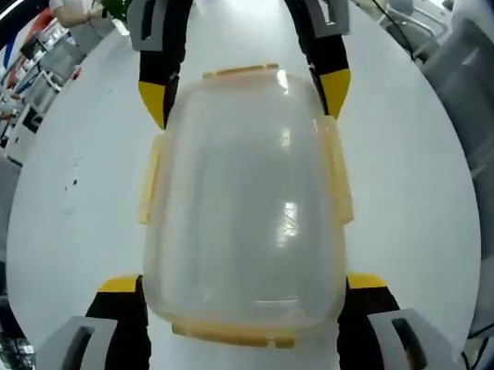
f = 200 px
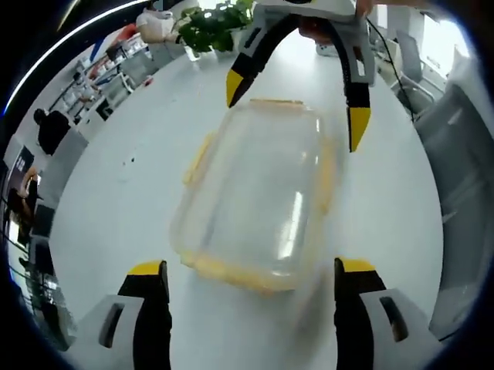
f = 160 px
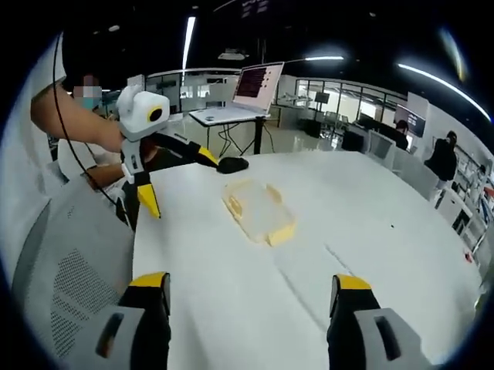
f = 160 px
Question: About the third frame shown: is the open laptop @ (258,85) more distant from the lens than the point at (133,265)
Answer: yep

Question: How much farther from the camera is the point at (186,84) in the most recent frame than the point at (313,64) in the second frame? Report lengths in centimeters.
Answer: 370.0 cm

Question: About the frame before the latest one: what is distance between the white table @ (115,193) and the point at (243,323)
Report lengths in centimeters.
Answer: 32.3 cm

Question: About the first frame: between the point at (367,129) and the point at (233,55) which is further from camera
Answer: the point at (233,55)

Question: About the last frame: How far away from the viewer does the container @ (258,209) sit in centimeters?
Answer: 34.7 cm

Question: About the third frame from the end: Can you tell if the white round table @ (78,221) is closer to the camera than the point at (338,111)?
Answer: nope

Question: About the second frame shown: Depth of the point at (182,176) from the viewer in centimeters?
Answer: 22.9 cm

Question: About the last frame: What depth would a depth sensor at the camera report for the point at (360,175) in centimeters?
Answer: 55.4 cm

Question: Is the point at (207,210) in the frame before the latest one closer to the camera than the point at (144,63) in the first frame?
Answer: nope

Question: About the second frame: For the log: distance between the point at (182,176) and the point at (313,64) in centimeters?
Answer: 47.0 cm

